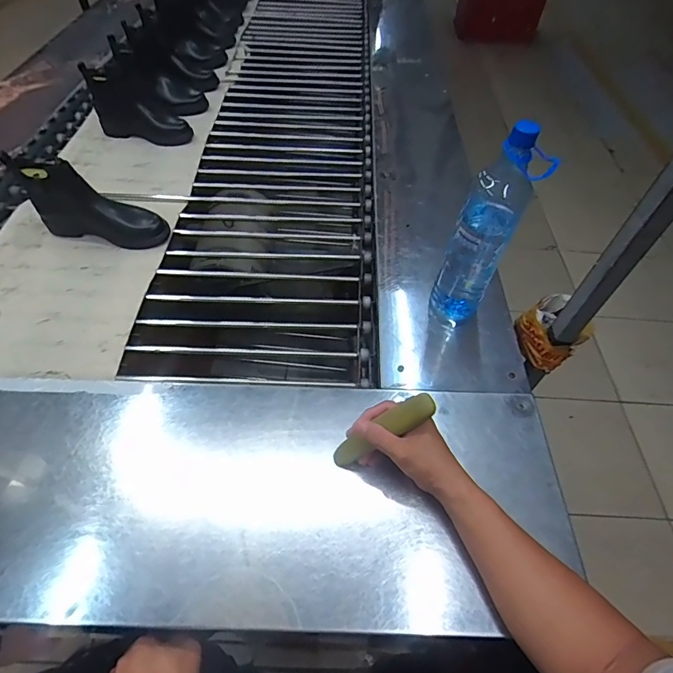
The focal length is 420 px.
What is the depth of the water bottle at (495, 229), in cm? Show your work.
Edges: (539, 127), (433, 313)
True size ≈ 31.4 cm
Apparent size = sqrt((539 - 433)^2 + (313 - 127)^2) = 214 px
Depth = focal length * true size / apparent size = 420 * 31.4 / 214 = 61.6 cm
